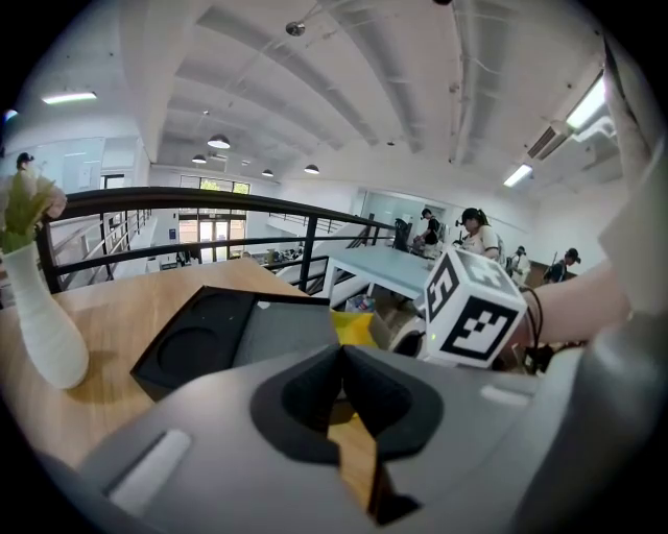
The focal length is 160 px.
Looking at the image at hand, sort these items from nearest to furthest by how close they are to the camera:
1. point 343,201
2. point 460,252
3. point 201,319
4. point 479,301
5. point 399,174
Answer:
1. point 479,301
2. point 460,252
3. point 201,319
4. point 399,174
5. point 343,201

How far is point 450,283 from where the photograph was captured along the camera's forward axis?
0.112 meters

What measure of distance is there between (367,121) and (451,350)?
17.410ft

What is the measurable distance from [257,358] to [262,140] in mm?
7103

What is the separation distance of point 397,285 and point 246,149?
24.650 feet

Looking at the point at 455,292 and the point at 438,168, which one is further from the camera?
the point at 438,168

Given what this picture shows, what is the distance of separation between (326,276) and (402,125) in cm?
413.6

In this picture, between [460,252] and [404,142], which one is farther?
[404,142]

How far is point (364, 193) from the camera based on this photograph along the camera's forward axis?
5.626 metres

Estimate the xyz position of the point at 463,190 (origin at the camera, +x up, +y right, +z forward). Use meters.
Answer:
(2.230, 3.712, 3.647)

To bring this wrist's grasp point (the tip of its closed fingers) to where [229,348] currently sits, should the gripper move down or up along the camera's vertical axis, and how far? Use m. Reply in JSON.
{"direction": "down", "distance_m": 0.049}

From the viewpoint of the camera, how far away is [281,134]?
14.490 feet

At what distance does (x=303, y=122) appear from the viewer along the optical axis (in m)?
3.679

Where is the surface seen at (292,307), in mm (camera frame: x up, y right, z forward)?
(-79, -86, 289)

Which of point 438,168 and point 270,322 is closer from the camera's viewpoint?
point 270,322

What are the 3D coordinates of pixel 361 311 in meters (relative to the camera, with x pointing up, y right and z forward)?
(-0.395, 0.205, 1.320)

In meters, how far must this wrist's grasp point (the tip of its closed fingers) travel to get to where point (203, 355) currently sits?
0.175

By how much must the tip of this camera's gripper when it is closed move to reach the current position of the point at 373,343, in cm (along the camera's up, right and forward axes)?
(-11.7, 6.9, 20.9)

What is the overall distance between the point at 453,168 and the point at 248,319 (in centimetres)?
578.2

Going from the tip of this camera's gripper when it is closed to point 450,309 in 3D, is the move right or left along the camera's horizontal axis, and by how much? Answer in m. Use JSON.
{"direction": "right", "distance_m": 0.075}

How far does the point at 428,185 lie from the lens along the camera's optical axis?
4.161 metres

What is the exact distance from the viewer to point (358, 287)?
2095 millimetres

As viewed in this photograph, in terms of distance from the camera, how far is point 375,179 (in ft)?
16.213

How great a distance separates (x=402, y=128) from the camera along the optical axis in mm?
2920

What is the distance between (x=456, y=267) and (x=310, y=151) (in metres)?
7.424

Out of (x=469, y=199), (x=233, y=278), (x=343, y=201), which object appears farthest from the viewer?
(x=343, y=201)

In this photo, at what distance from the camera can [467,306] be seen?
3.59 inches
